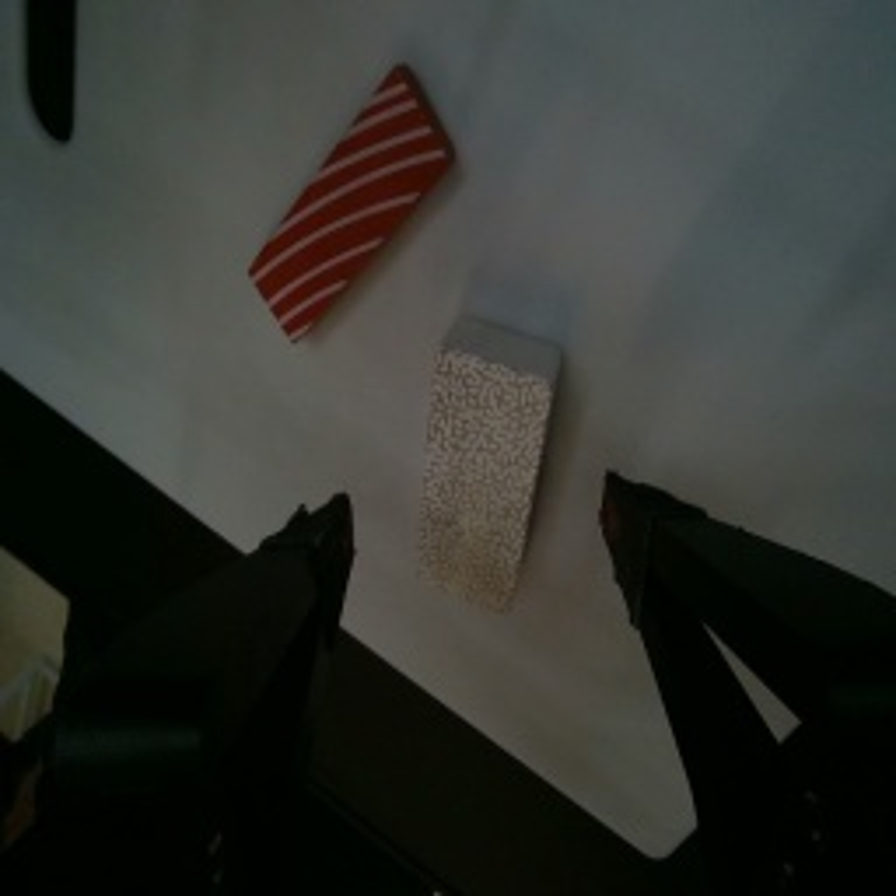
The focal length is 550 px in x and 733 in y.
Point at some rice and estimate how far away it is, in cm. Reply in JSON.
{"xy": [488, 460], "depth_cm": 17.9}
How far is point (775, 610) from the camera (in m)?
0.081
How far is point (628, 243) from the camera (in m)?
0.164
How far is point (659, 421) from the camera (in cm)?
17.9
